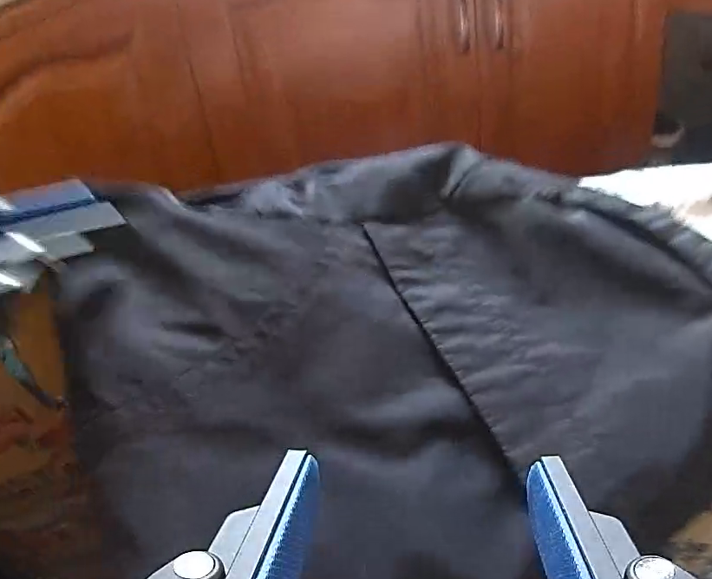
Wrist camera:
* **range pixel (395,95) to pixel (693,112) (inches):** 29
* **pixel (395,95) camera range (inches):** 28
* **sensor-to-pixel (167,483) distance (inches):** 6
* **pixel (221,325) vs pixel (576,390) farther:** pixel (221,325)
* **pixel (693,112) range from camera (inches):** 38
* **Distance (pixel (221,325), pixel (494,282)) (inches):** 4
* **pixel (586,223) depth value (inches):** 9
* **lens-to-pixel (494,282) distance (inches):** 9
